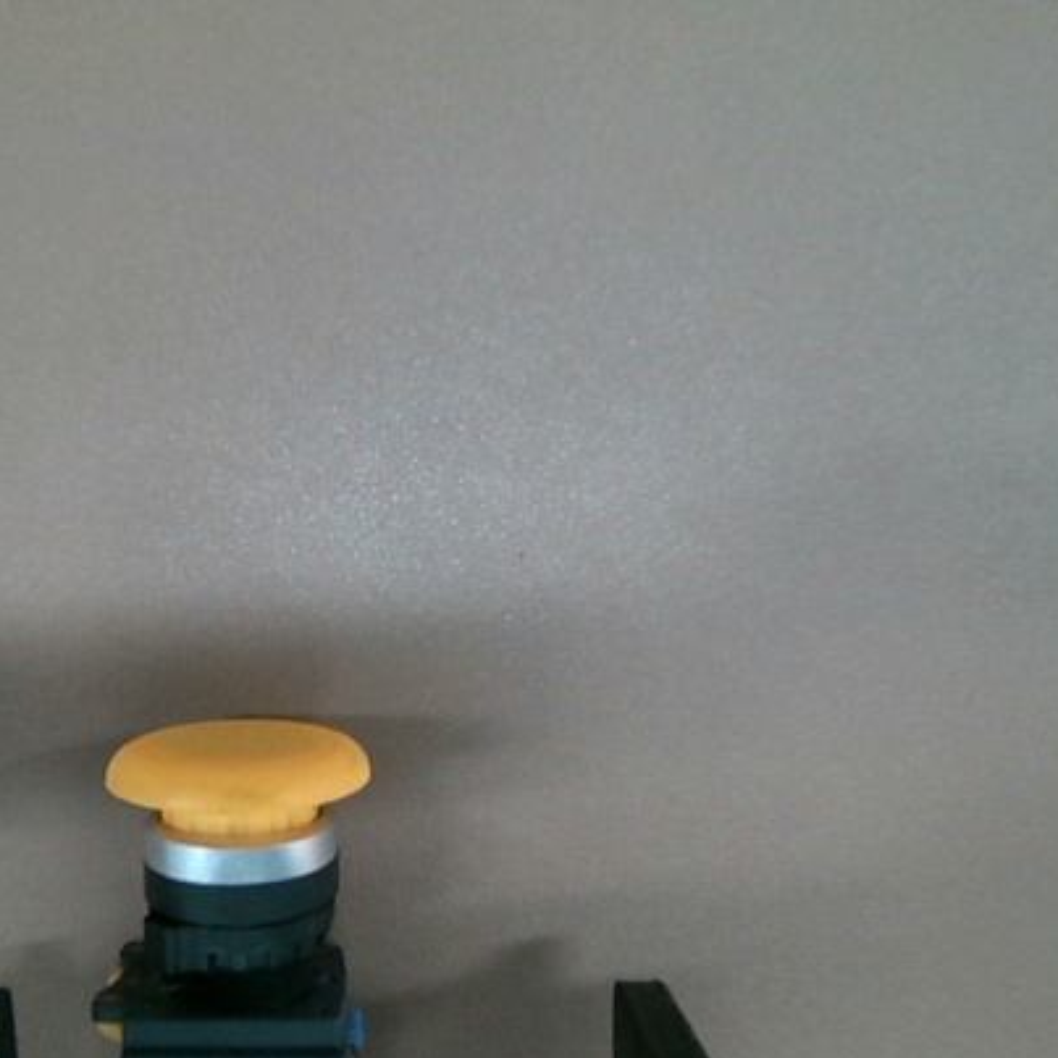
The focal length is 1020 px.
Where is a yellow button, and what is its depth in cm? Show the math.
Location: (245, 781)
Opposite edges: (106, 782), (366, 782)
Span in the image = 366 - 106 = 260 px
Actual span ~ 4.0 cm
Depth = focal length * actual span / span in the image = 1020 * 4.0 / 260 = 15.7 cm
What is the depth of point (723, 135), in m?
0.172
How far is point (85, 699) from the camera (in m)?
0.173
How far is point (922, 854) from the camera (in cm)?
18.1
